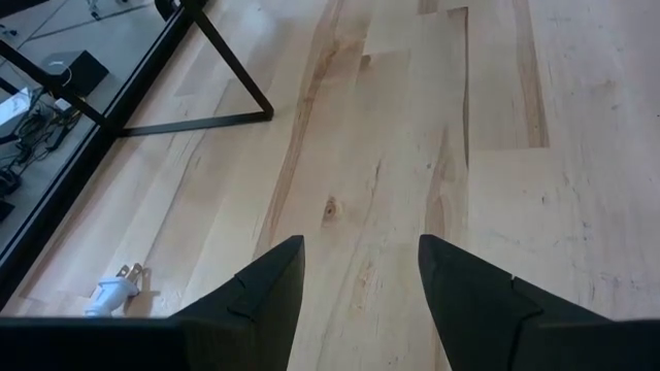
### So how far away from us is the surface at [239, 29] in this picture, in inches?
Looks like 15.9 in.

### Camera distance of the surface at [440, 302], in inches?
Its depth is about 3.5 in.

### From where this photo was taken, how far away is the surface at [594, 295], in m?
Depth: 0.145 m.

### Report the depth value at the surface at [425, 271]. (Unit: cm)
Approximately 10.0 cm.

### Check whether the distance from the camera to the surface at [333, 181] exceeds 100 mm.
yes

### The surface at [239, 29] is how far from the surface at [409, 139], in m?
About 0.292 m, straight-line.

